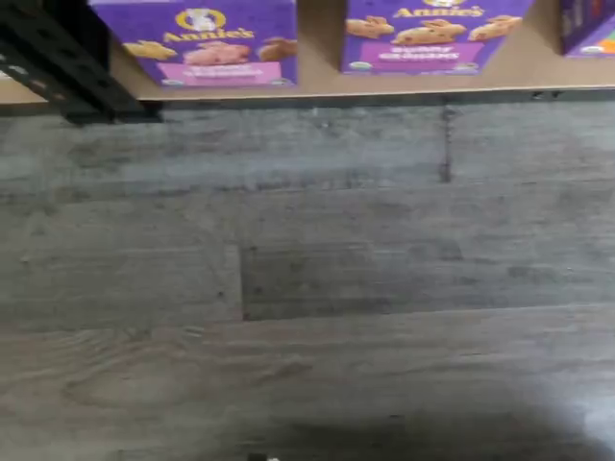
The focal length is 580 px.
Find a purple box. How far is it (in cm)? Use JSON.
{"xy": [188, 42], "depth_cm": 45.2}
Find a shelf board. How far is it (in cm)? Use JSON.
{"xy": [528, 62], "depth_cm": 59.0}
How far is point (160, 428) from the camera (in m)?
0.63
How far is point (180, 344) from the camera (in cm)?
63.9
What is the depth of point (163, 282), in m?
0.64
